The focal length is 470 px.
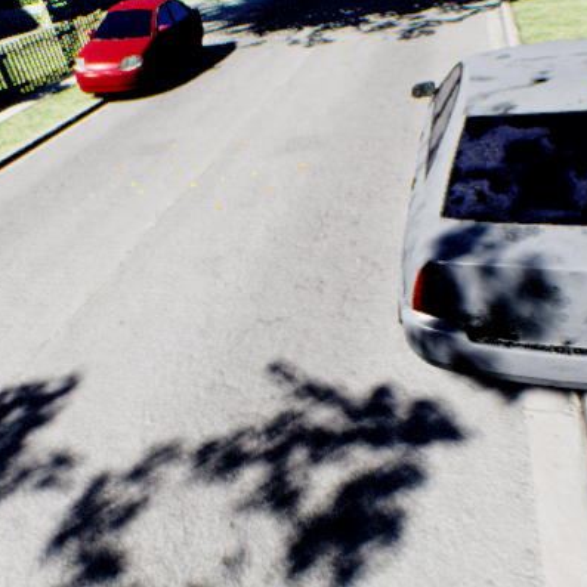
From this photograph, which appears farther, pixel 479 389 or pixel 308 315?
pixel 308 315

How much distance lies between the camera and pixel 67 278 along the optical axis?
5.20 m

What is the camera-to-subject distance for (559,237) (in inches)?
108

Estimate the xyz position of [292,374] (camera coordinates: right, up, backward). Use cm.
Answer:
(-2, -65, -370)

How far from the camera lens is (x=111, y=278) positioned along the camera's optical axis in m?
5.10

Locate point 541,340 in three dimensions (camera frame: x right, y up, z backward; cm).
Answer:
(141, -29, -285)

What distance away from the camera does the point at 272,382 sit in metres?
3.65

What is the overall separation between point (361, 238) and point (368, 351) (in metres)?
1.73

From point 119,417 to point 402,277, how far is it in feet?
7.69

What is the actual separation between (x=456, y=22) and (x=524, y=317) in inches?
504

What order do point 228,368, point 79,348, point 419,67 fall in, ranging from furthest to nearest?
point 419,67, point 79,348, point 228,368

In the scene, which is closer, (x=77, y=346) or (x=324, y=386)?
(x=324, y=386)

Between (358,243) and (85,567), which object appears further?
(358,243)

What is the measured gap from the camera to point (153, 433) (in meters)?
3.33

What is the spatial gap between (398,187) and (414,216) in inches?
114

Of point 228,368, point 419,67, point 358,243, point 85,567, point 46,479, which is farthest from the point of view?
point 419,67

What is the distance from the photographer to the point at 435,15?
46.8 ft

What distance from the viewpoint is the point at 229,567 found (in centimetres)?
255

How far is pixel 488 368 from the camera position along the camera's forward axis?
3007 millimetres

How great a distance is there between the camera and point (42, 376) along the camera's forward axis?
3.93 metres

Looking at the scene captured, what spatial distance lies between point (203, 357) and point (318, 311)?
112 centimetres

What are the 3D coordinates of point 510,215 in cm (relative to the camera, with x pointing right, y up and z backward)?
(125, 44, -292)

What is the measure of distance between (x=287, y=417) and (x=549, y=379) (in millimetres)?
1656
